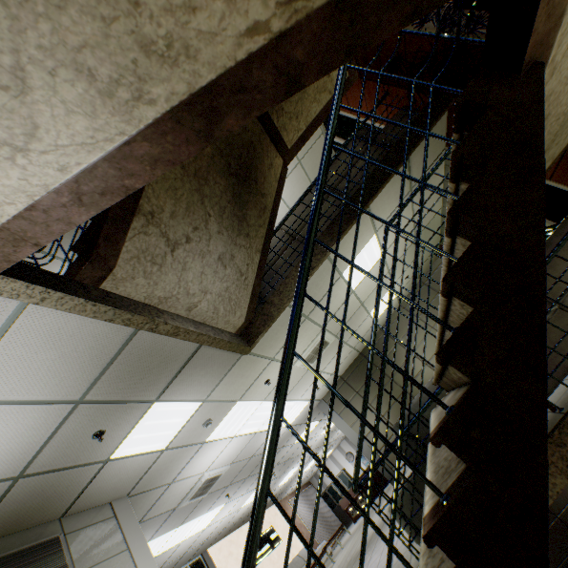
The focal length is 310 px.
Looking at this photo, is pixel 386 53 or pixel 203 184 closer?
pixel 203 184

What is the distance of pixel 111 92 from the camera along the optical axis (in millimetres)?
1135

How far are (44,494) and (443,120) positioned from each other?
7.50 m

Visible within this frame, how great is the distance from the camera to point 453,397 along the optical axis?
1769 millimetres

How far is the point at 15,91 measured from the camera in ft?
3.50

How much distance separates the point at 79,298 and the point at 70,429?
176 cm

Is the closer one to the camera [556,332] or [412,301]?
[412,301]

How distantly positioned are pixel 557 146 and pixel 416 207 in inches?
115

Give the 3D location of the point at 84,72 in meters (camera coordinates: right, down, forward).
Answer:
(-0.69, -0.73, 1.06)

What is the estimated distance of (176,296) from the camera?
3.47m

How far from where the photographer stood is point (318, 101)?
17.5 feet

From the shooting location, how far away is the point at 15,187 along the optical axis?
54.8 inches

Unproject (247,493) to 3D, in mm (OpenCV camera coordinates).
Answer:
(-1220, 7069, 10249)

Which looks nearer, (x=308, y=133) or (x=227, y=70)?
(x=227, y=70)

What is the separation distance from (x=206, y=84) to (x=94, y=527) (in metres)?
5.57

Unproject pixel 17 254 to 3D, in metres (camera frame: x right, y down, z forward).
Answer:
(-1.54, -0.17, 1.77)

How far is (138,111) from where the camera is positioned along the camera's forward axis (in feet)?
3.99

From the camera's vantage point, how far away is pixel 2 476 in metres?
2.95

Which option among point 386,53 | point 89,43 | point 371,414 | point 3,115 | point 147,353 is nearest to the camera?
point 89,43

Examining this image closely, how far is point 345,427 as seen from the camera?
9321 millimetres

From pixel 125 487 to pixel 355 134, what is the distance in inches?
222

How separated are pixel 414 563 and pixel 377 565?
2095mm

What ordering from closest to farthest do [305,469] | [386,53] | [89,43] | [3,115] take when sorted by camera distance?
1. [89,43]
2. [3,115]
3. [386,53]
4. [305,469]
